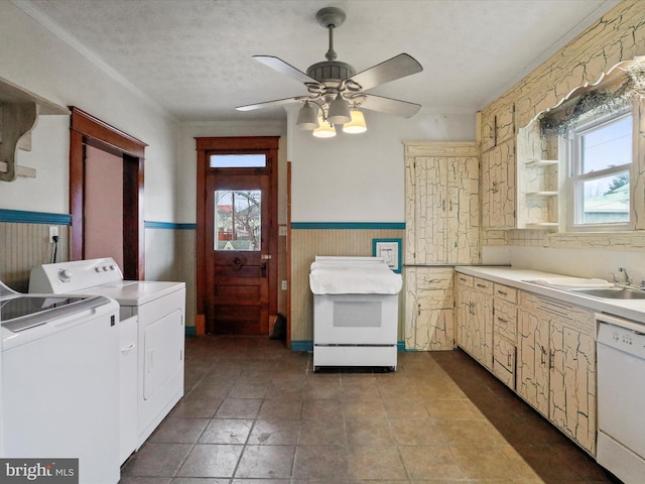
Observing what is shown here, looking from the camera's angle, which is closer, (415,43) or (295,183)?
(415,43)

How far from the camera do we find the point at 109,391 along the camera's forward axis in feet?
4.91

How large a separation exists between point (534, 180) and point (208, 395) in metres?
3.17

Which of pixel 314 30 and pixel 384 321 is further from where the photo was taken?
pixel 384 321

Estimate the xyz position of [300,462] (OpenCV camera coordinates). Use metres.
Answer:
(-0.11, 1.15, 1.80)

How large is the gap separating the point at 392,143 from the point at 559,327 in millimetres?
2257

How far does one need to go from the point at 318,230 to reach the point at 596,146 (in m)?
2.37

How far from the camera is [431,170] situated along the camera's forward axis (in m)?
3.52

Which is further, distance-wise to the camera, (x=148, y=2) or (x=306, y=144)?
(x=306, y=144)

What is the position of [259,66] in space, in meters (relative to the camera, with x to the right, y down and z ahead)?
(-0.48, -1.35, 2.64)

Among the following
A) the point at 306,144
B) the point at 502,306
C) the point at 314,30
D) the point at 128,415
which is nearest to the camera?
the point at 128,415

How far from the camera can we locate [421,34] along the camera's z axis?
224cm

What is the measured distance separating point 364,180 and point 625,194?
2.04 m

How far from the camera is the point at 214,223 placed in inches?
159

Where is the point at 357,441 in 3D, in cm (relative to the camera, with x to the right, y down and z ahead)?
(20, 115, 198)

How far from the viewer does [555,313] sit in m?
2.00

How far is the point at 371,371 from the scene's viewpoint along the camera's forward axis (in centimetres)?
297

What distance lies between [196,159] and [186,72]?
1372 mm

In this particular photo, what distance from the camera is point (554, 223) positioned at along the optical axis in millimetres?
2854

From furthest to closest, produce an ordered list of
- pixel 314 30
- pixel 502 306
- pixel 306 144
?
1. pixel 306 144
2. pixel 502 306
3. pixel 314 30

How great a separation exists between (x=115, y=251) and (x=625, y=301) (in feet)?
11.4

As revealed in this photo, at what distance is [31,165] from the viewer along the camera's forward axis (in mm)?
1974

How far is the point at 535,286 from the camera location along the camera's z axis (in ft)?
7.11
